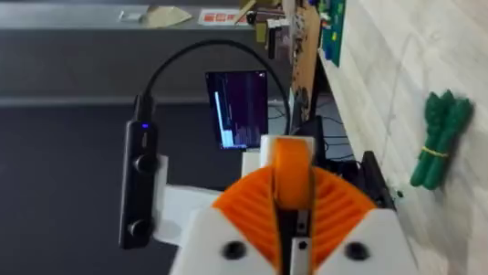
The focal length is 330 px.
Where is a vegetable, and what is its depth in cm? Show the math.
Location: (440, 137)
Edges: (433, 189), (452, 93)
Span in pixels = sqrt((452 - 433)^2 + (189 - 93)^2) = 98 px
Real span: about 9.2 cm
Depth = focal length * real span / span in pixels = 330 * 9.2 / 98 = 31.0 cm
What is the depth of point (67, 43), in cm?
323.3
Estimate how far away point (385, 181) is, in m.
0.47
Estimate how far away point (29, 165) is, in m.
2.95
